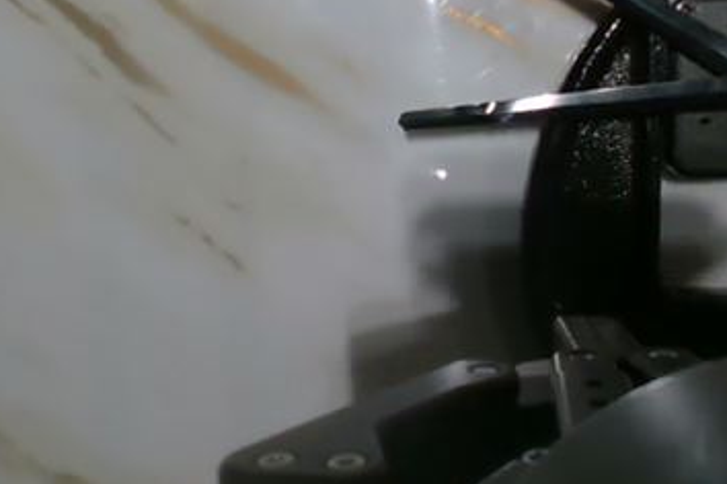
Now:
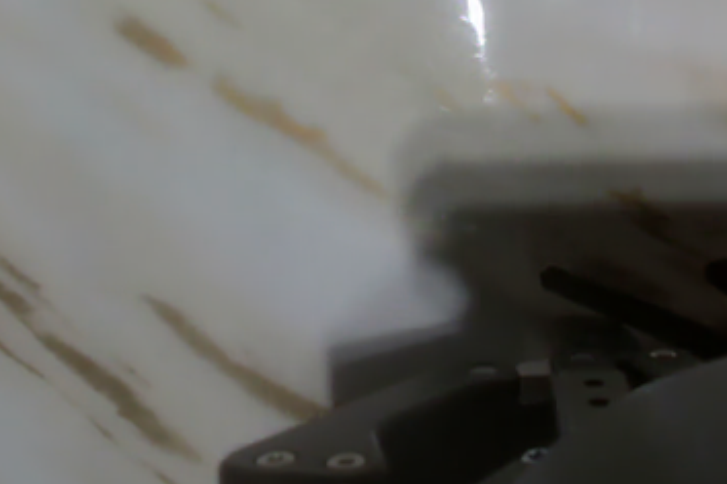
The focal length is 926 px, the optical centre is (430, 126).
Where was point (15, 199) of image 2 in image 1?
out of view
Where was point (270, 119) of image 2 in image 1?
out of view
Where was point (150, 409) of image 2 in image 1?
[129, 53]
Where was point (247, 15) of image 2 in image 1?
out of view
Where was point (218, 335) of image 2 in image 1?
out of view
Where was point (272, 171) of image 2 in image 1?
out of view
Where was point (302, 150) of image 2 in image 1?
out of view
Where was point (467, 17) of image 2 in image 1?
out of view
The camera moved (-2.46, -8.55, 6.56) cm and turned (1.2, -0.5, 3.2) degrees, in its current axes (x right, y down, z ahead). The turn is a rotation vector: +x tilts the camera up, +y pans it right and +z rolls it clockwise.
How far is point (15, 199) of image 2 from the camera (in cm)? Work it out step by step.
In image 1: out of view, so can't triangulate
Depth: about 24.0 cm
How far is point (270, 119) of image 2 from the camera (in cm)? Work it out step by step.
In image 1: out of view, so can't triangulate
Depth: about 23.7 cm
